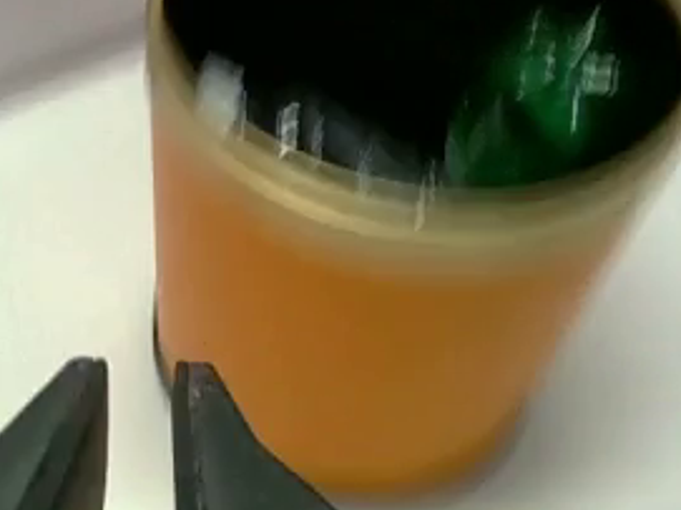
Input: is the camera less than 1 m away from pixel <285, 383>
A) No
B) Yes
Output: B
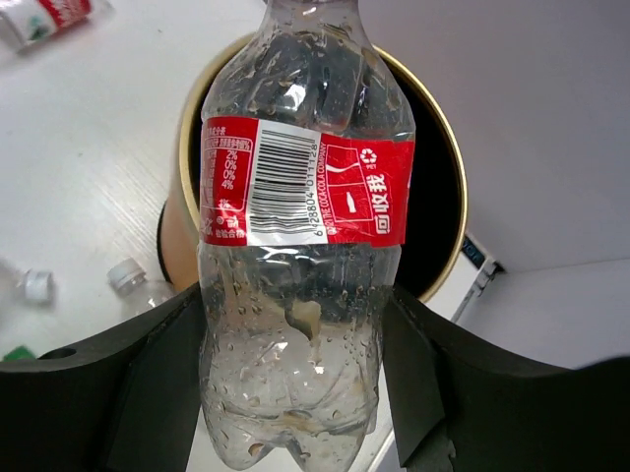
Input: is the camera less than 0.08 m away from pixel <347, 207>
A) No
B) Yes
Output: A
